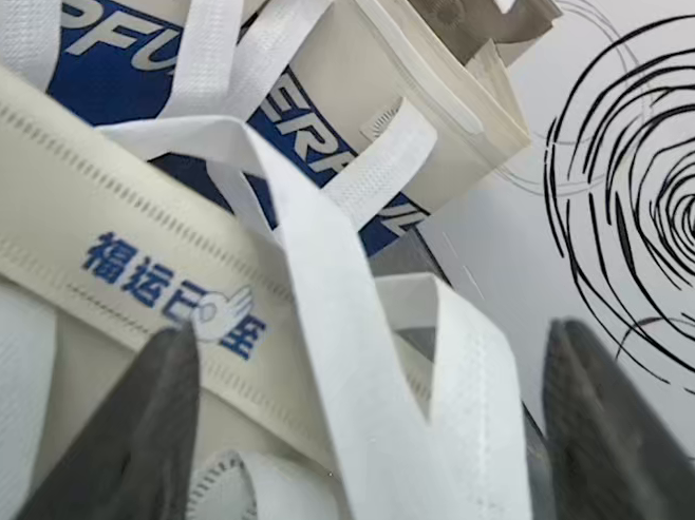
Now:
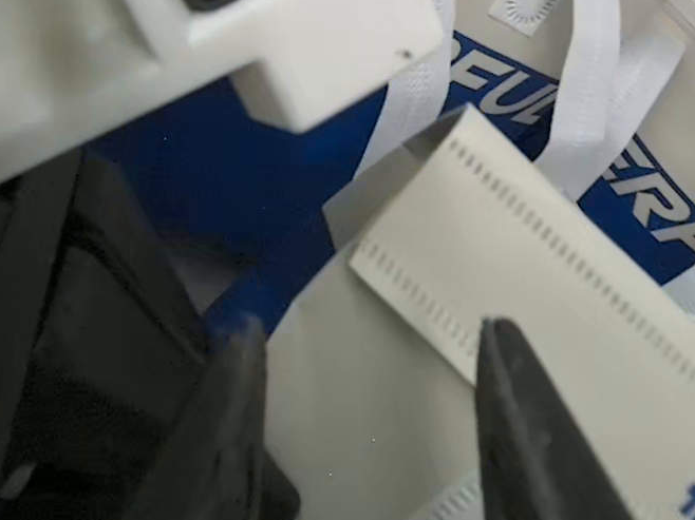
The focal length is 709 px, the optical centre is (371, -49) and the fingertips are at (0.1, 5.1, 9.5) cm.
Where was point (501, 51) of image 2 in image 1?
[146, 11]
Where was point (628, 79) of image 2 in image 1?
[273, 32]
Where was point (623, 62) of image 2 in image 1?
[262, 17]
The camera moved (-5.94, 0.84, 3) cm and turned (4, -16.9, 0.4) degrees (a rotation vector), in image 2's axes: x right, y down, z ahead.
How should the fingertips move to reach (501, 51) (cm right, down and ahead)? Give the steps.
Same point in image 1: (146, 11)
Lens distortion: small
With the camera's turn undone = (146, 11) rotated by (-4, 16.9, -0.4) degrees = (362, 58)
Shift in x = 362 − 501 = -139 px
Pixels from centre = 362 − 371 = -9 px
Depth = (focal length × move right − pixels from centre × move ahead) ÷ shift = (709 × (-5.94) − (-9) × 3) ÷ (-139) = (-4211.46 − (-27)) ÷ (-139) = -4184.46 ÷ (-139) = 30.1 cm
Right of the camera ≈ 5.5 cm
Down from the camera ≈ 3.9 cm
Offset = (right, down, depth) − fingertips = (5.5, 3.9, 30.1) − (0.1, 5.1, 9.5) = (5.4, -1.2, 20.6) cm
Between the fingers? no
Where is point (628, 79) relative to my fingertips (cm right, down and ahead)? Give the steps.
Same point in image 1: (273, 32)
Lens distortion: small
With the camera's turn undone = (273, 32) rotated by (-4, 16.9, -0.4) degrees = (485, 83)
Shift in x = 485 − 628 = -143 px
Pixels from centre = 485 − 371 = 114 px
Depth = (focal length × move right − pixels from centre × move ahead) ÷ shift = (709 × (-5.94) − 114 × 3) ÷ (-143) = (-4211.46 − 342) ÷ (-143) = -4553.46 ÷ (-143) = 31.8 cm
Right of the camera ≈ 11.6 cm
Down from the camera ≈ 5.4 cm
Offset = (right, down, depth) − fingertips = (11.6, 5.4, 31.8) − (0.1, 5.1, 9.5) = (11.5, 0.3, 22.3) cm
Between the fingers? no
